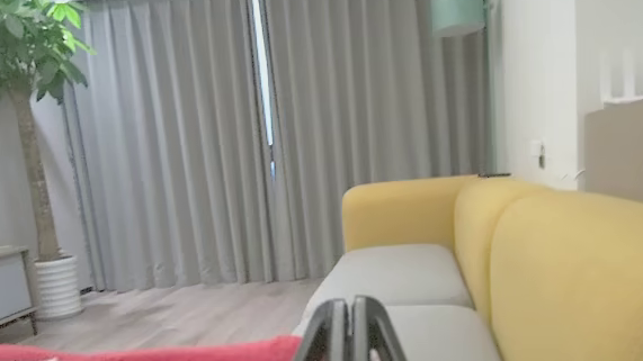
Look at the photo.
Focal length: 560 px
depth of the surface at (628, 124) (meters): 1.3
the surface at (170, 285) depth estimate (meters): 4.0
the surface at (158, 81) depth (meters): 4.0
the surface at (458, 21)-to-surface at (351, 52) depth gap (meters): 0.6
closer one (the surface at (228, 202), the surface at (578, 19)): surface at (578, 19)
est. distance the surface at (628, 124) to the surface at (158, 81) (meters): 3.3
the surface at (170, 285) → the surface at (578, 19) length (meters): 3.2
